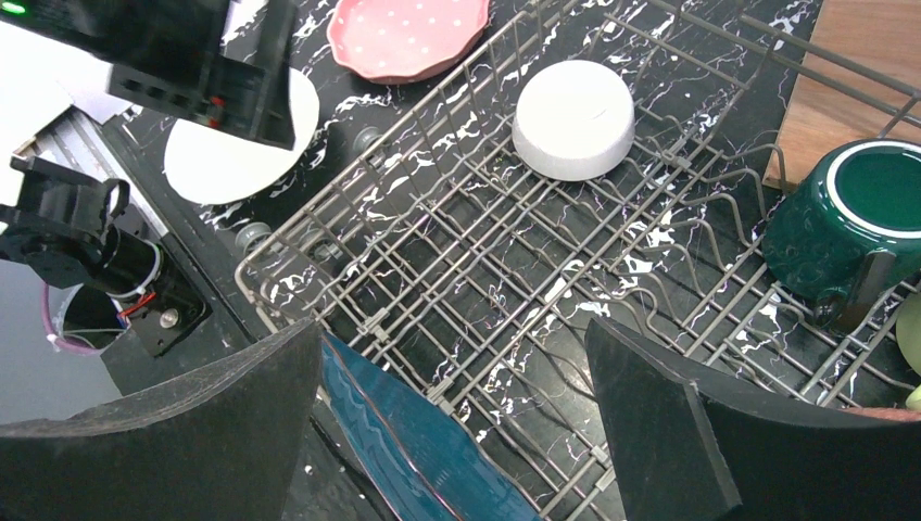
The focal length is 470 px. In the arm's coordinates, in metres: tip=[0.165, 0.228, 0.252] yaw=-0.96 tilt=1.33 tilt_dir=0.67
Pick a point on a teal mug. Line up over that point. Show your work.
Teal mug: at (842, 233)
Going straight down, the gripper lands at: (525, 422)
Error right in the picture ≈ 0.205 m
Error up in the picture ≈ 0.089 m
Picture right, in the arm's axes = (cos(yaw), sin(yaw)) = (cos(-0.96), sin(-0.96)) = (0.574, -0.819)
Picture up, in the arm's axes = (-sin(yaw), cos(yaw)) = (0.819, 0.574)
Move = error right × picture right + error up × picture up = 0.205 × (0.574, -0.819) + 0.089 × (0.819, 0.574) = (0.191, -0.117) m
New position = tip + move = (0.165, 0.228) + (0.191, -0.117) = (0.356, 0.111) m
Length of the move = √(0.191² + (-0.117)²) = 0.224 m
Lined up to begin with (within 0.02 m)? 0.224 ≥ 0.02, so no
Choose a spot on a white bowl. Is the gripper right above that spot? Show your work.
White bowl: at (573, 113)
Going straight down, the gripper lands at: (525, 422)
Error right in the picture ≈ 0.062 m
Error up in the picture ≈ 0.229 m
Picture right, in the arm's axes = (cos(yaw), sin(yaw)) = (cos(-0.96), sin(-0.96)) = (0.574, -0.819)
Picture up, in the arm's axes = (-sin(yaw), cos(yaw)) = (0.819, 0.574)
Move = error right × picture right + error up × picture up = 0.062 × (0.574, -0.819) + 0.229 × (0.819, 0.574) = (0.223, 0.081) m
New position = tip + move = (0.165, 0.228) + (0.223, 0.081) = (0.388, 0.309) m
Length of the move = √(0.223² + 0.081²) = 0.237 m
Lined up (within 0.02 m)? 0.237 ≥ 0.02, so no
